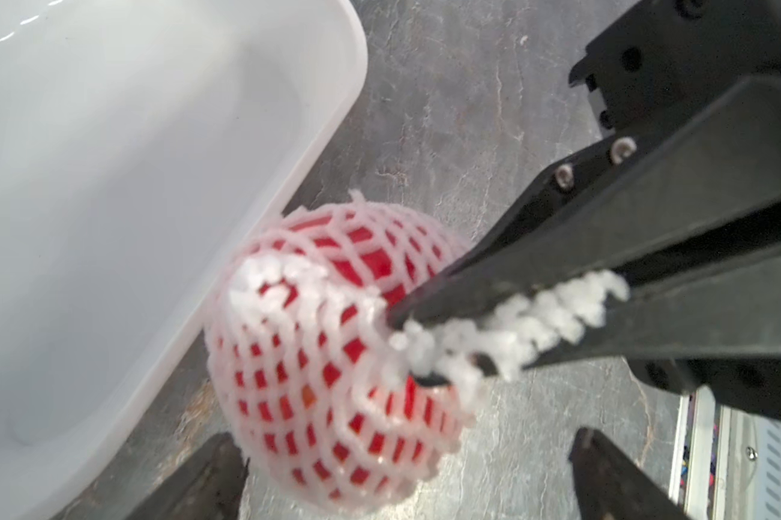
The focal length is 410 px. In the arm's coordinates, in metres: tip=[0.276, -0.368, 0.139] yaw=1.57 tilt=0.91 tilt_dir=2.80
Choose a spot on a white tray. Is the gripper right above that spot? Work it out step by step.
White tray: at (92, 60)
Going straight down, the gripper lands at: (399, 455)
Gap right in the image ≈ -0.120 m
Gap up in the image ≈ 0.160 m
Image right, in the arm's axes = (cos(yaw), sin(yaw)) = (cos(1.57), sin(1.57)) = (0.001, 1.000)
Image up, in the arm's axes = (-sin(yaw), cos(yaw)) = (-1.000, 0.001)
Move = gap right × image right + gap up × image up = -0.120 × (0.001, 1.000) + 0.160 × (-1.000, 0.001) = (-0.160, -0.120) m
Target = tip + move = (0.276, -0.368) + (-0.160, -0.120) = (0.116, -0.488) m
Length of the move = √((-0.160)² + (-0.120)²) = 0.200 m
Lined up (within 0.02 m)? 0.200 ≥ 0.02, so no
